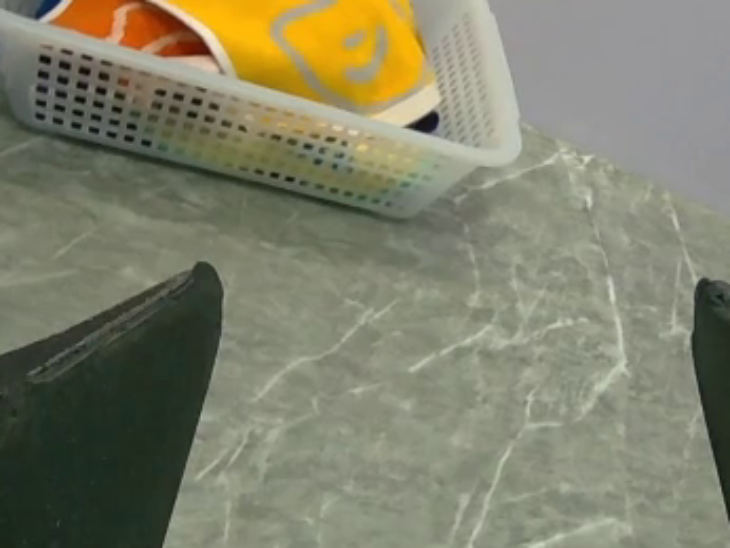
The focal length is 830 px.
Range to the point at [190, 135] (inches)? 21.1 in.
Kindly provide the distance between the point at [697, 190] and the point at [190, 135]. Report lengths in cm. 51.2 cm.
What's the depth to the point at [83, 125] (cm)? 53.5 cm.
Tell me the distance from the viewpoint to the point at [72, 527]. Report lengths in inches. 4.3 in.
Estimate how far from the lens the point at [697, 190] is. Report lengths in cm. 79.4 cm.
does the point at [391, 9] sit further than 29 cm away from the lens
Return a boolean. True
